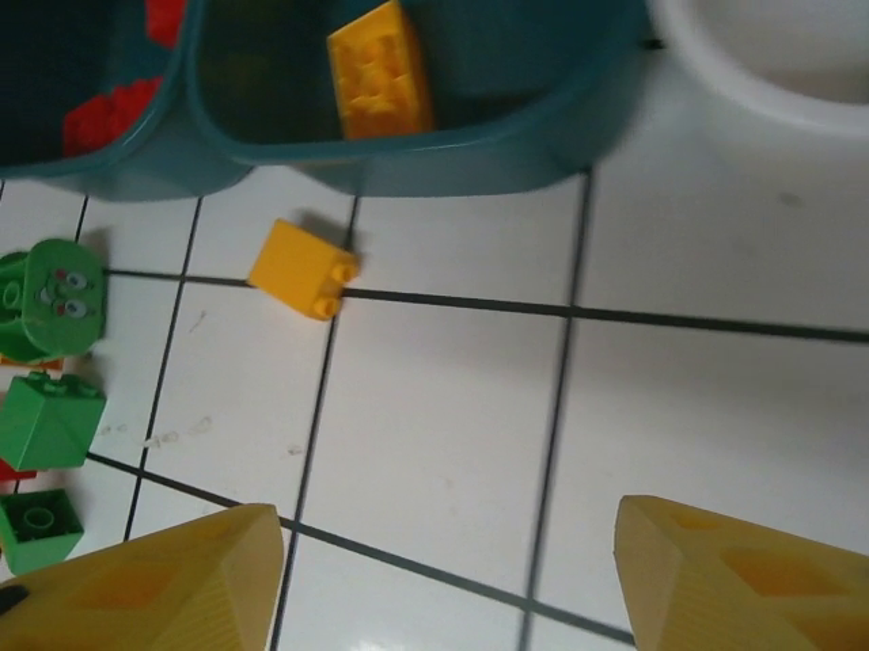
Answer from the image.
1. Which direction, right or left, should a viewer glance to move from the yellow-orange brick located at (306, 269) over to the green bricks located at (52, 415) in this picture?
left
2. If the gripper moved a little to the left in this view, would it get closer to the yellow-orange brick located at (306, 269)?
yes
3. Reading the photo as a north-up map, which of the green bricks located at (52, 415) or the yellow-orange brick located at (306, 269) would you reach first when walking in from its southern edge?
the green bricks
